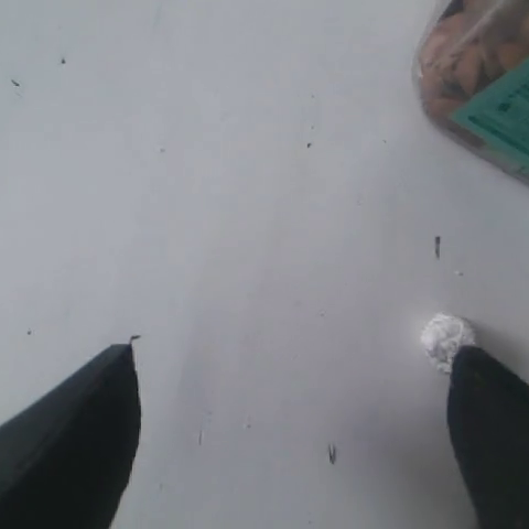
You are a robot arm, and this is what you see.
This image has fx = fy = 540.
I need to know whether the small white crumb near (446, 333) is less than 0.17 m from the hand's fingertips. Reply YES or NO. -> YES.
